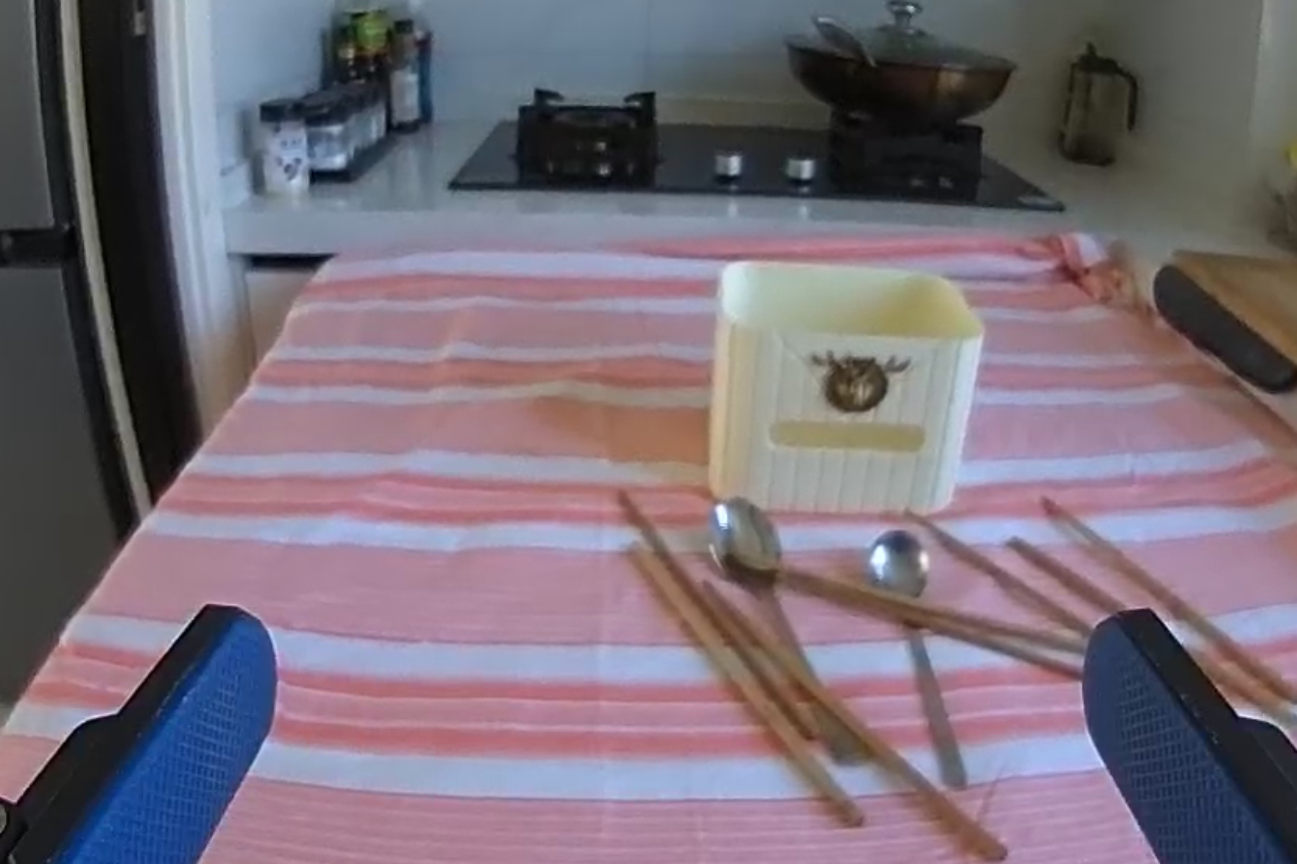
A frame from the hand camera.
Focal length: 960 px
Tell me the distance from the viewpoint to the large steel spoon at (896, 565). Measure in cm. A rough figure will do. Depth: 53 centimetres.
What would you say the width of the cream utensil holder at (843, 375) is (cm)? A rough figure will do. I'd say 16 centimetres.
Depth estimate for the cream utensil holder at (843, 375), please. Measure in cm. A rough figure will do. Close to 57 centimetres.
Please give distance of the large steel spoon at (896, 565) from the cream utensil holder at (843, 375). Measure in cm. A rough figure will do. Roughly 12 centimetres in a straight line.
